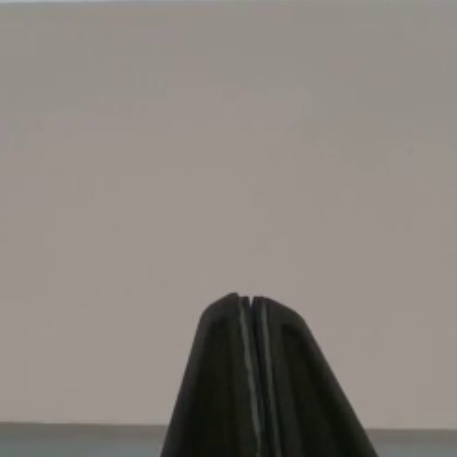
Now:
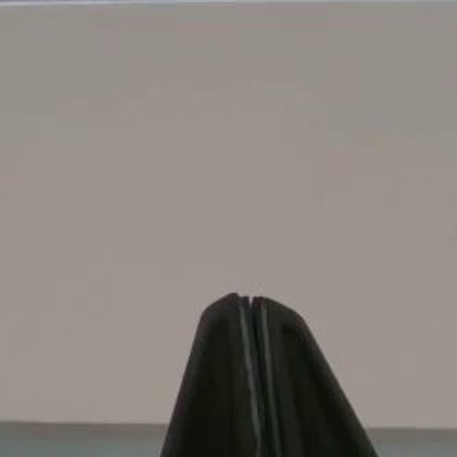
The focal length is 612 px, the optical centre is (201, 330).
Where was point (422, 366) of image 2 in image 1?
[421, 366]
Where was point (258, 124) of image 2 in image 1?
[252, 120]
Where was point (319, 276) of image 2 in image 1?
[316, 276]
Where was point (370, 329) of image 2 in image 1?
[367, 329]
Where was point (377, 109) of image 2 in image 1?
[373, 104]
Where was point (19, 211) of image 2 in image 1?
[10, 211]
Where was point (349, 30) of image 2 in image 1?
[344, 24]
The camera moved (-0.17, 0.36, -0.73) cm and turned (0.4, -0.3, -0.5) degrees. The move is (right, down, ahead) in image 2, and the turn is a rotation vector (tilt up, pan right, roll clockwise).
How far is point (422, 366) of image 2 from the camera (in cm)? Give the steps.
Same point in image 1: (421, 366)
Lens distortion: small
Corrected for the turn = (421, 366) rotated by (-0.4, 0.3, 0.5) degrees = (424, 372)
Parallax in y = 372 - 366 = 6 px, too small to triangulate
Depth by eye ~ 38.3 cm
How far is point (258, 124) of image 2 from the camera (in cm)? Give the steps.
Same point in image 1: (252, 120)
Lens distortion: small
Corrected for the turn = (252, 120) rotated by (-0.4, 0.3, 0.5) degrees = (257, 125)
Parallax in x = 257 - 258 = -1 px, too small to triangulate
Depth by eye ~ 57.1 cm
